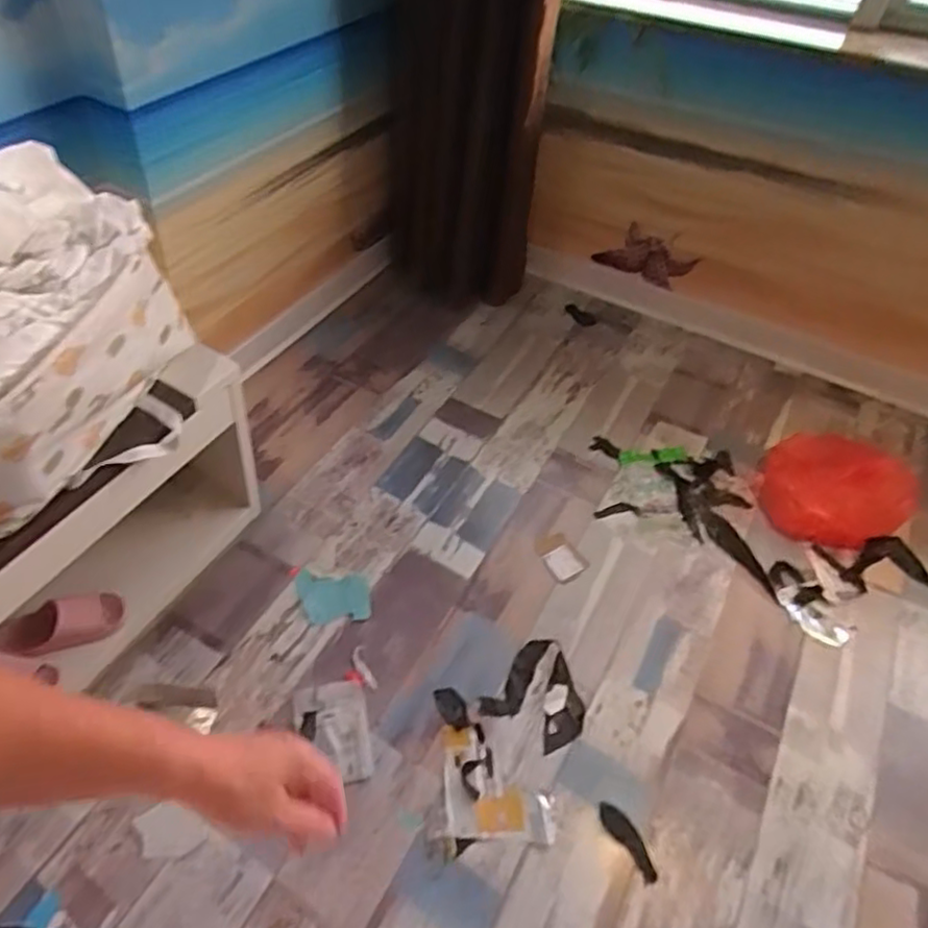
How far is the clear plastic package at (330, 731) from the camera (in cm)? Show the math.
Opposite edges: (344, 680), (344, 784)
Physical size: about 20.3 cm
Apparent size = 784 - 680 = 104 px
Focal length: about 690 px
Depth = focal length * physical size / apparent size = 690 * 20.3 / 104 = 134.7 cm
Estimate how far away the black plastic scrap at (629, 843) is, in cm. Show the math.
Opposite edges: (599, 803), (658, 880)
Physical size: about 17.4 cm
Apparent size = sqrt((658 - 599)^2 + (880 - 803)^2) = 97 px
Depth = focal length * physical size / apparent size = 690 * 17.4 / 97 = 123.8 cm
